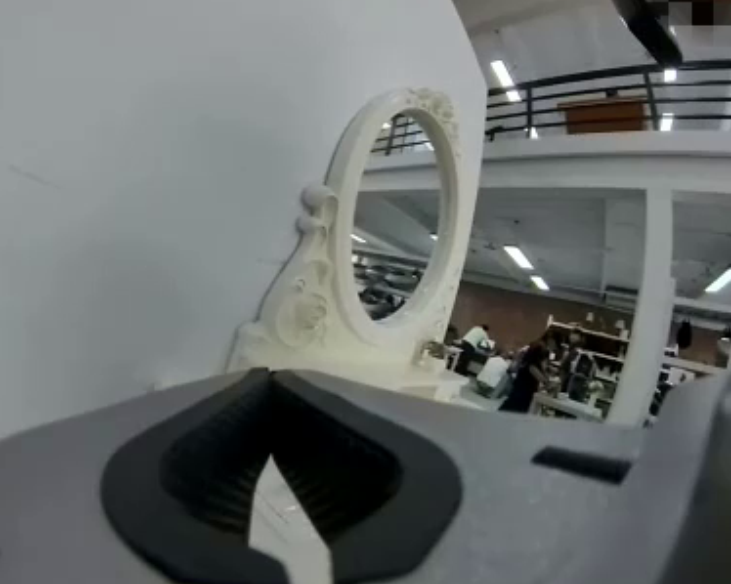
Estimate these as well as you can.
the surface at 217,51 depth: 13.2 in
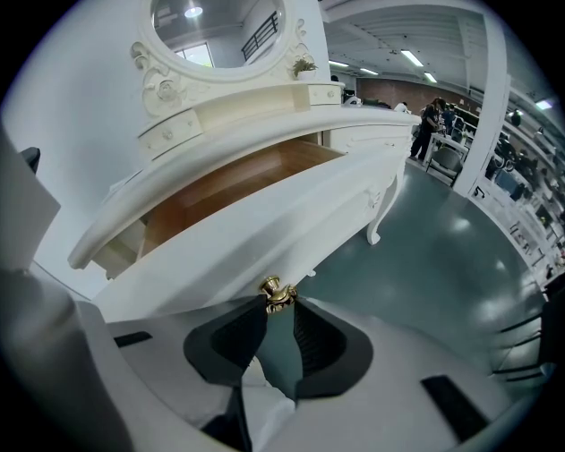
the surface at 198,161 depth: 4.6 in
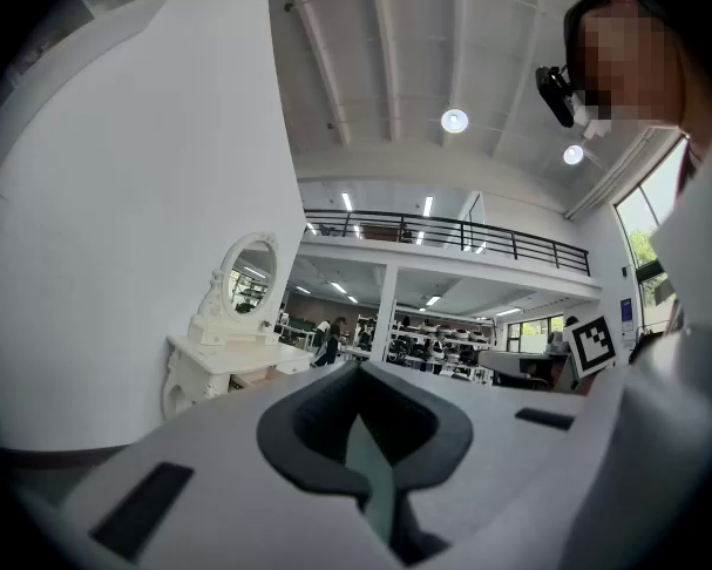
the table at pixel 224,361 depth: 26.3 in
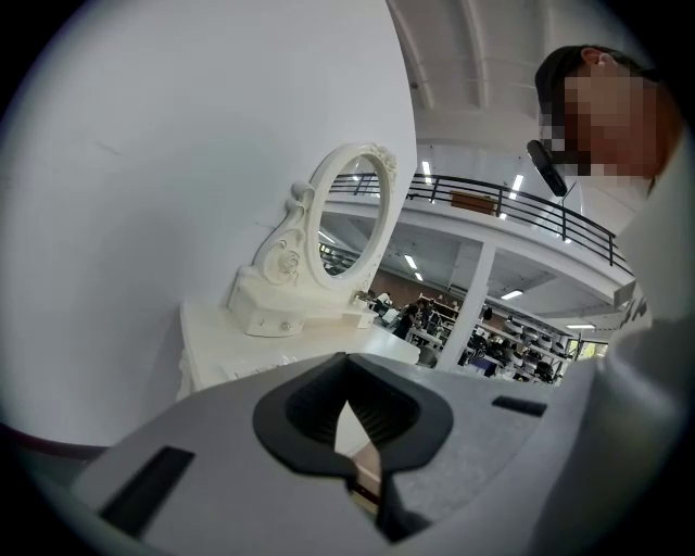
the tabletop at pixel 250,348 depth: 11.7 in
